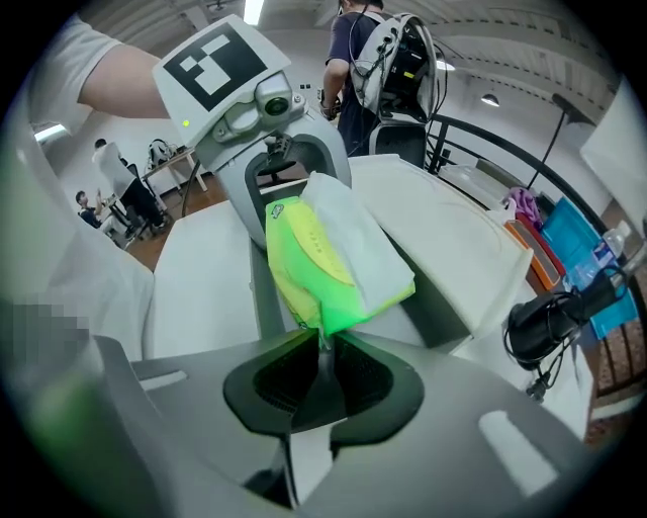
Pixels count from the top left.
Measured from the camera, the farther of the pack at (329, 268) and the surface at (196, 345) is the surface at (196, 345).
The actual distance between the surface at (249, 133) and the pack at (329, 268) is close to twelve centimetres.
Relative to the camera, the surface at (332, 379) sits at a depth of eleven centimetres.
Between the surface at (219, 339) and the surface at (441, 293), the distance is twenty-one centimetres.
The camera is separated from the surface at (441, 293) by nine centimetres.
Going straight from the surface at (196, 345) to the surface at (433, 252) covers twenty-six centimetres.
